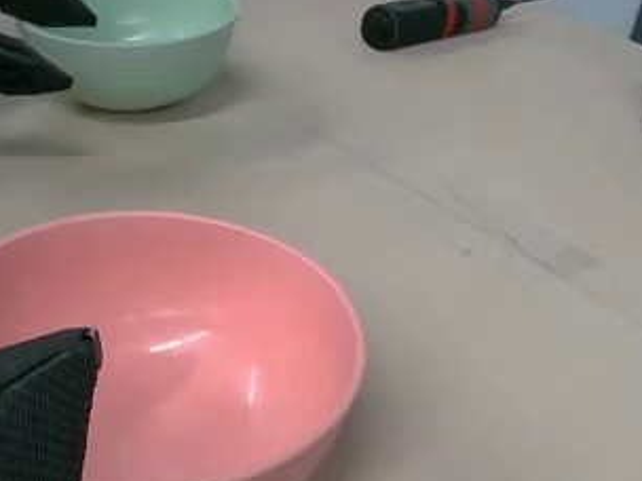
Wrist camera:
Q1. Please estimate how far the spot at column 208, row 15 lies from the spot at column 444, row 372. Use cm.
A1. around 32.3 cm

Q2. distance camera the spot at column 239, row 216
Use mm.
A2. around 404 mm

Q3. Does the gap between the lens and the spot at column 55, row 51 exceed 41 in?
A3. no

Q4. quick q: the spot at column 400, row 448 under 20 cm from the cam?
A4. no

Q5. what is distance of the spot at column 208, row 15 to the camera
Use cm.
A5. around 54.8 cm

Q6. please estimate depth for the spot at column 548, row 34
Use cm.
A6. around 71.8 cm

